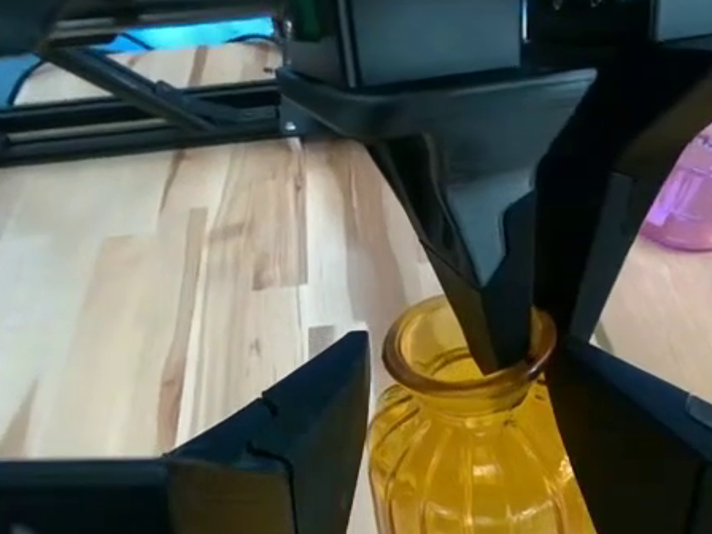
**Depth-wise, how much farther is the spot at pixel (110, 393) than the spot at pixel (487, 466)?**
about 28.5 cm

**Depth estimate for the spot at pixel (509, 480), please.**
about 9.5 cm

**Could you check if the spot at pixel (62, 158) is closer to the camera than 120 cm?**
yep

